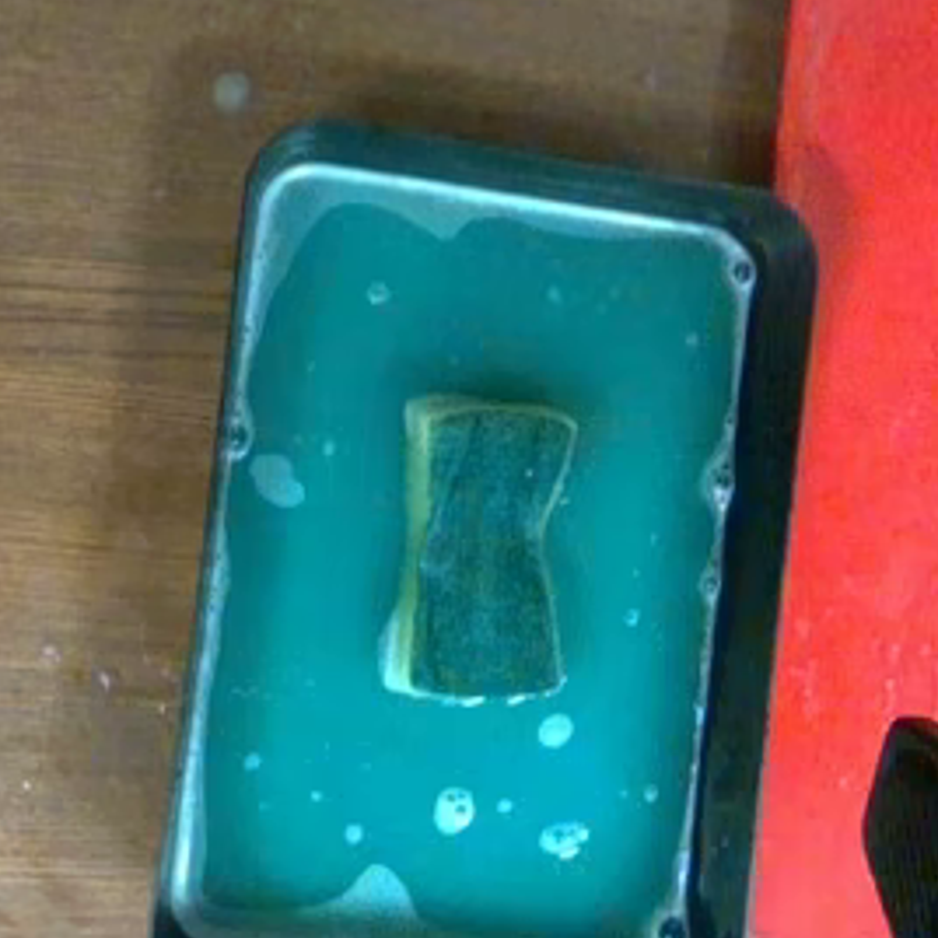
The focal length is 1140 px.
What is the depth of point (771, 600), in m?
0.378
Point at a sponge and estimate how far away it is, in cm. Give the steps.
Pixel: (474, 649)
Endpoints: (470, 699), (487, 402)
Apparent size = √((487 - 470)² + (699 - 402)²) = 297 px
Real size ≈ 9.6 cm
Distance from the camera = focal length · real size / apparent size = 1140 · 9.6 / 297 = 36.8 cm
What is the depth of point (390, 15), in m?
0.396
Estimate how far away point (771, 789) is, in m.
0.399
